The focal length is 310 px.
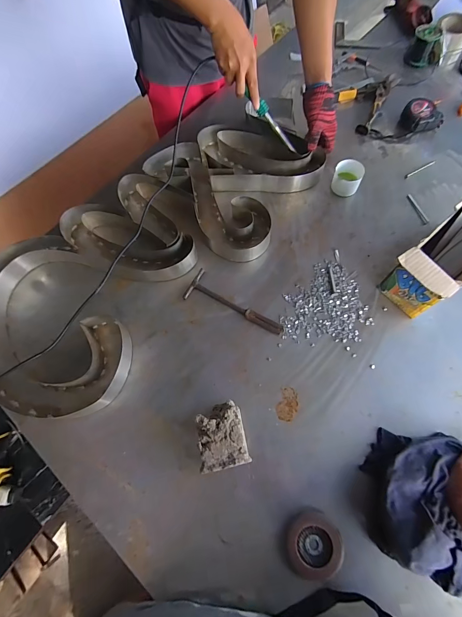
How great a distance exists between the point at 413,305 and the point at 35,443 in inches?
30.76

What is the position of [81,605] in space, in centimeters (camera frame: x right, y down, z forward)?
(-56.3, 111.7, 114.8)

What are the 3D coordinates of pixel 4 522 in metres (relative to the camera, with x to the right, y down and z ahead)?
(-0.512, 0.486, 0.697)

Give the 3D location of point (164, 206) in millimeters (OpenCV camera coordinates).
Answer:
(-157, -241, 735)

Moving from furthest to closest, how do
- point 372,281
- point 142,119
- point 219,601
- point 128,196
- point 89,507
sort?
point 142,119 → point 128,196 → point 372,281 → point 89,507 → point 219,601

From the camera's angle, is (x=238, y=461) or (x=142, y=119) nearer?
(x=238, y=461)

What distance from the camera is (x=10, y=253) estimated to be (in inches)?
27.60

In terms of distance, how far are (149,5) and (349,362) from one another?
92.9cm

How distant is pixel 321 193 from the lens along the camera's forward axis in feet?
2.57

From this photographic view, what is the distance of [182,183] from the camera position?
2.422ft

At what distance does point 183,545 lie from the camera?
0.52 m

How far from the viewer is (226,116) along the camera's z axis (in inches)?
33.85

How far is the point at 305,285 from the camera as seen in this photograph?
675mm

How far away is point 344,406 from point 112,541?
1.551ft

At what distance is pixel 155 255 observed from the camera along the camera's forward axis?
71.0cm

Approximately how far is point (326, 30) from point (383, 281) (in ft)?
1.86

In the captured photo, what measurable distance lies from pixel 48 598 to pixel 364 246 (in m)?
1.70

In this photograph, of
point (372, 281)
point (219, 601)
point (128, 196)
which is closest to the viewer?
point (219, 601)

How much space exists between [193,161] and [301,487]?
2.606ft

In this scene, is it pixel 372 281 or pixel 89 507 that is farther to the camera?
pixel 372 281

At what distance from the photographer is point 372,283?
67.0 cm

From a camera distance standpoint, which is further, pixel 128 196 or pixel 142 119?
pixel 142 119

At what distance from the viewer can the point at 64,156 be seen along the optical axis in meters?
1.55
